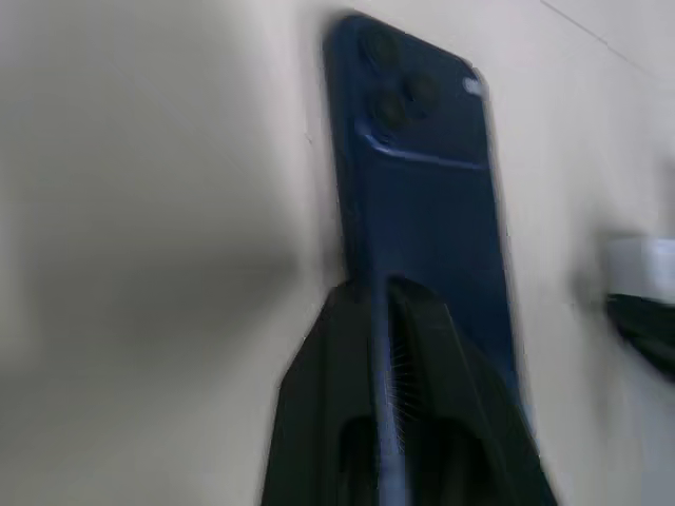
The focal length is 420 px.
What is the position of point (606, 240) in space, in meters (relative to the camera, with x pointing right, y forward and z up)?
(0.149, 0.228, 0.008)

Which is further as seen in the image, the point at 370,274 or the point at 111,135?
the point at 370,274

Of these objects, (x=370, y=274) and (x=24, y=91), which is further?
(x=370, y=274)

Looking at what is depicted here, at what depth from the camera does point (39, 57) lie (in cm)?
7.8

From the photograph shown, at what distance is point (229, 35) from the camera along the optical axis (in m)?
0.103

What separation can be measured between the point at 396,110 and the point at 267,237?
5.4cm

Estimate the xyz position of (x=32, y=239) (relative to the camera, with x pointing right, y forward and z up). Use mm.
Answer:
(-56, 75, 3)

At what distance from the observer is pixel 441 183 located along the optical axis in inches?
5.06

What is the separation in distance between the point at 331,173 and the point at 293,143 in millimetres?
14

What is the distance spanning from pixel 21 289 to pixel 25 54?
0.144 feet

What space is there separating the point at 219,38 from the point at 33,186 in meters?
0.055

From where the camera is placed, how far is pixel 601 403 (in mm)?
206

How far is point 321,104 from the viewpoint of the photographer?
11.9 cm

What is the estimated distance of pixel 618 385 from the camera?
0.718 ft

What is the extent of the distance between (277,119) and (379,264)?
4.6 centimetres

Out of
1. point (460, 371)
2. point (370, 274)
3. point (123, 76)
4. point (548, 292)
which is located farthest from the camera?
point (548, 292)

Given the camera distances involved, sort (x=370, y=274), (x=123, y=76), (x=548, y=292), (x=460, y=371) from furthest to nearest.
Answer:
(x=548, y=292)
(x=370, y=274)
(x=123, y=76)
(x=460, y=371)

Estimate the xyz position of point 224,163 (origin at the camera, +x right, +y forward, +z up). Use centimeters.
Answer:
(-2.7, 9.9, 2.2)

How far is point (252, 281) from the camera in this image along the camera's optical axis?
0.327ft

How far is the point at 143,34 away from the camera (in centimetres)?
9.1

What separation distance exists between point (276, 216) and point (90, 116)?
4.6 centimetres

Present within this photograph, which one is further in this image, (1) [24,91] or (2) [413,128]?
(2) [413,128]

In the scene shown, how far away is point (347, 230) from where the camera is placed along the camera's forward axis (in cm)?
11.5
